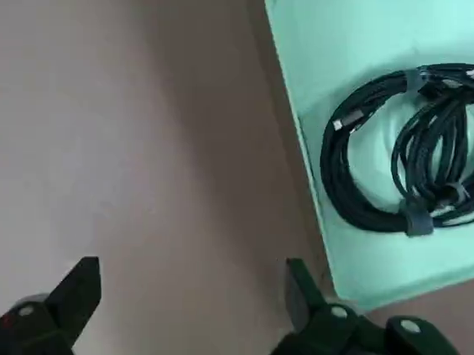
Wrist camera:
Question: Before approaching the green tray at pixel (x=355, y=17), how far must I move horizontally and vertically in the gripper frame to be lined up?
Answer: You'd move 13.5 cm right and 16.0 cm up.

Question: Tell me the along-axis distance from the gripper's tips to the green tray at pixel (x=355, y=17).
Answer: 16.0 cm forward.

